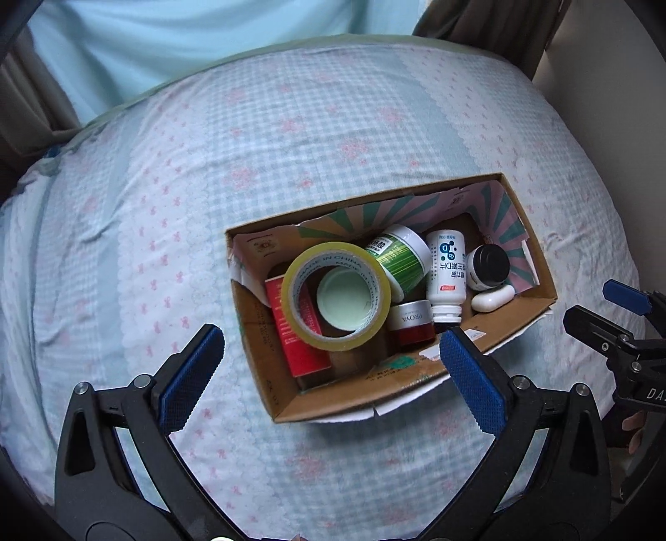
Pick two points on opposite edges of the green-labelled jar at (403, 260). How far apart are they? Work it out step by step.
True size ≈ 6.7 cm
Edges: (387, 229), (416, 286)
Apparent size = √((416 − 387)² + (286 − 229)²) = 64 px
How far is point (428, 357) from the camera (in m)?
0.218
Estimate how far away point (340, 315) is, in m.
0.252
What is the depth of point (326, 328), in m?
0.266
